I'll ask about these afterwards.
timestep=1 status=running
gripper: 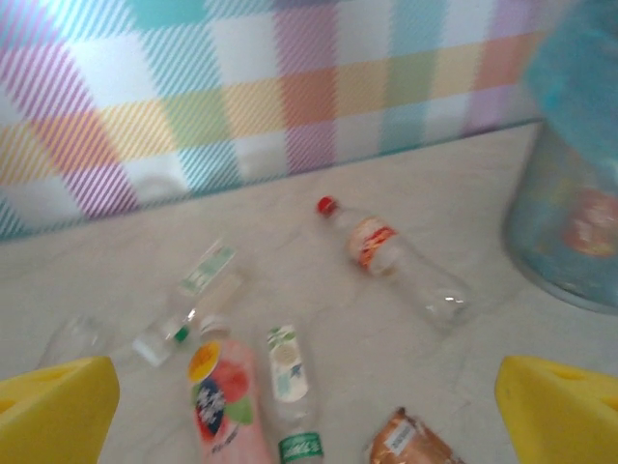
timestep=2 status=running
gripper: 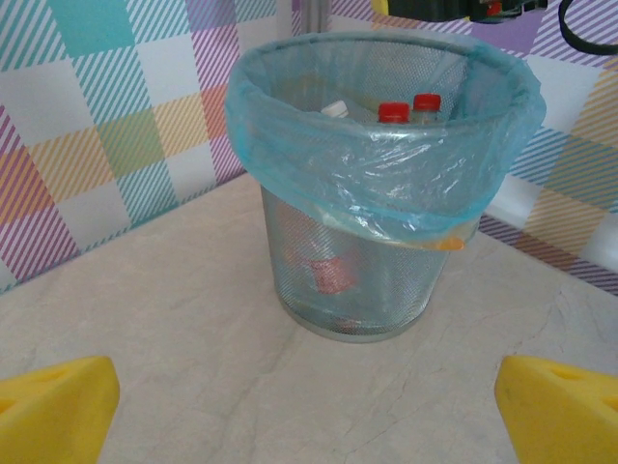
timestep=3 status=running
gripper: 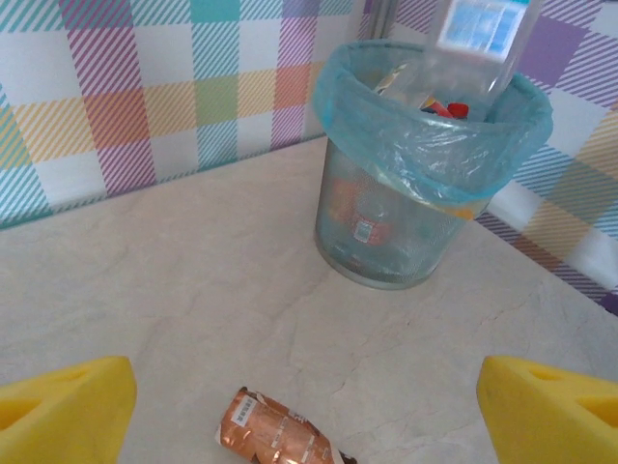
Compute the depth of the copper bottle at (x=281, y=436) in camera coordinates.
about 35.0 centimeters

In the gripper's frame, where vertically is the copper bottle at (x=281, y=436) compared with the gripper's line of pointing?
down by 25.0 centimeters

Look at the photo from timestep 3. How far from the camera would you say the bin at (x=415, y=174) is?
about 41.2 centimeters

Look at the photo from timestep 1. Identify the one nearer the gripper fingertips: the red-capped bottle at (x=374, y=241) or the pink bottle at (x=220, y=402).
the pink bottle

